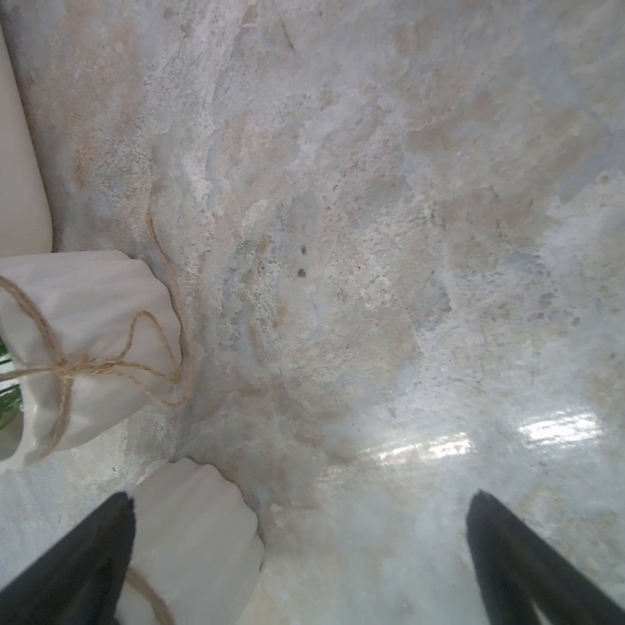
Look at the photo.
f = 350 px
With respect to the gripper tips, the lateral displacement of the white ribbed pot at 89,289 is 11 cm left.
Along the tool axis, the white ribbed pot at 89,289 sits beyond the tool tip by 10 cm.
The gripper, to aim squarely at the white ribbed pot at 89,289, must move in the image up.
